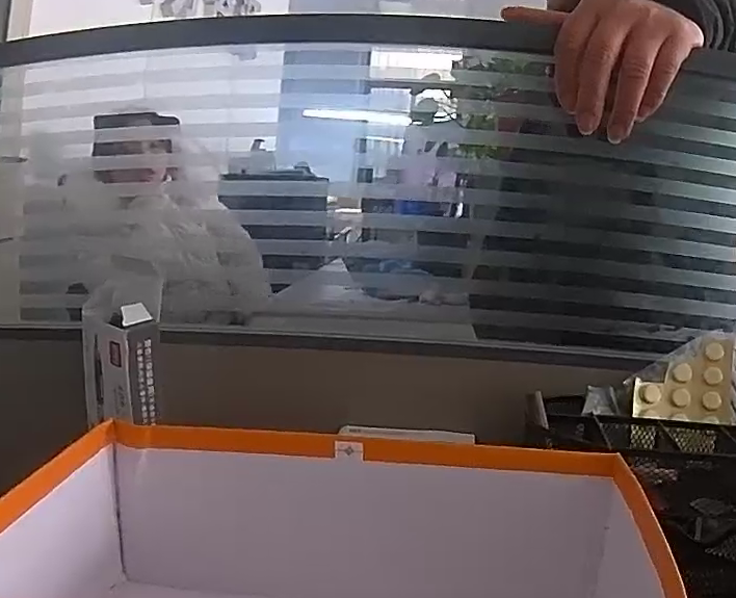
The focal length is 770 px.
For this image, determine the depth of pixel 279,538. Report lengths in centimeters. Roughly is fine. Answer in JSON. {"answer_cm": 41}
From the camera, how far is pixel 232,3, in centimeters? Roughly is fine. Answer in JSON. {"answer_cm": 387}
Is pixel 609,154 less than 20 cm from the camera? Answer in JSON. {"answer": false}
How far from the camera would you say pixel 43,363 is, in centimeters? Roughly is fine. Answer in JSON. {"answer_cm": 56}
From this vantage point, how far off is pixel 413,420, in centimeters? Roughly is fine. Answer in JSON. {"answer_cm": 53}
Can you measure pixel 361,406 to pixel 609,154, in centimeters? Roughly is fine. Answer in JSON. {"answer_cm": 24}
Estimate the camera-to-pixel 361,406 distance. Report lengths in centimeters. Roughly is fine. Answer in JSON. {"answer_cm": 53}
